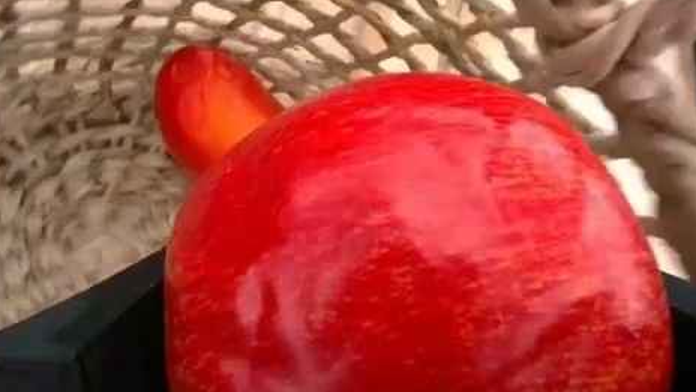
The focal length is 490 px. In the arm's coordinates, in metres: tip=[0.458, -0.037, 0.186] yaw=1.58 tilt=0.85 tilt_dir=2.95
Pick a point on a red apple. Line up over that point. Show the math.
Red apple: at (417, 251)
Going straight down, the gripper lands at: (384, 245)
Offset right in the picture ≈ -0.010 m (measured parallel to the ground, though from here the point appears right of the landing spot)
Offset up in the picture ≈ -0.015 m
Picture right, in the arm's axes = (cos(yaw), sin(yaw)) = (cos(1.58), sin(1.58)) = (-0.009, 1.000)
Picture up, in the arm's axes = (-sin(yaw), cos(yaw)) = (-1.000, -0.009)
Move = offset right × picture right + offset up × picture up = -0.010 × (-0.009, 1.000) + (-0.015) × (-1.000, -0.009) = (0.015, -0.010) m
Target = tip + move = (0.458, -0.037) + (0.015, -0.010) = (0.473, -0.047) m
Length of the move = √(0.015² + (-0.010)²) = 0.018 m
Lined up before moving (within 0.02 m)? 0.018 < 0.02, so yes
